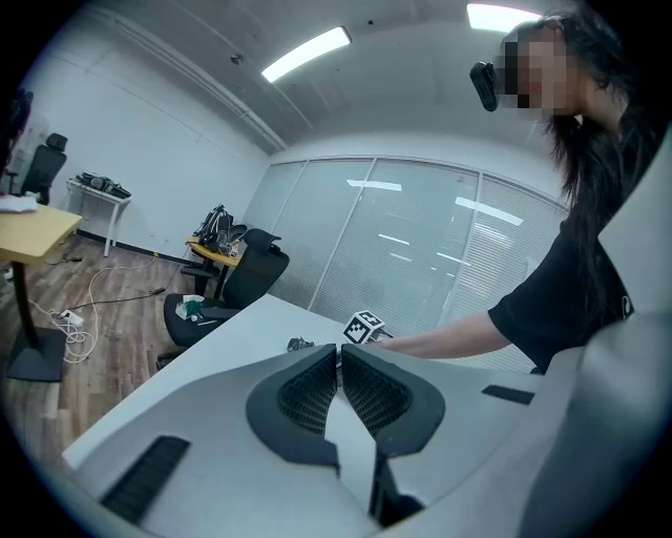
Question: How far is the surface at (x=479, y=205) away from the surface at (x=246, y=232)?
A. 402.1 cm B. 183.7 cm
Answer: B

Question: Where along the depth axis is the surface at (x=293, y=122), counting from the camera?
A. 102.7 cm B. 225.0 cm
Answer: B

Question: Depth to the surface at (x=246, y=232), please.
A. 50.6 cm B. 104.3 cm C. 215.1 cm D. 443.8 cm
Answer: B

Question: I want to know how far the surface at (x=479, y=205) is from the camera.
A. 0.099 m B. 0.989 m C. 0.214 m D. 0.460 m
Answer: B

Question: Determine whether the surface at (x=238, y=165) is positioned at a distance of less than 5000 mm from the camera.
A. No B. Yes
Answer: B

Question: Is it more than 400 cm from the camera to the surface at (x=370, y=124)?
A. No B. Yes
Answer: A

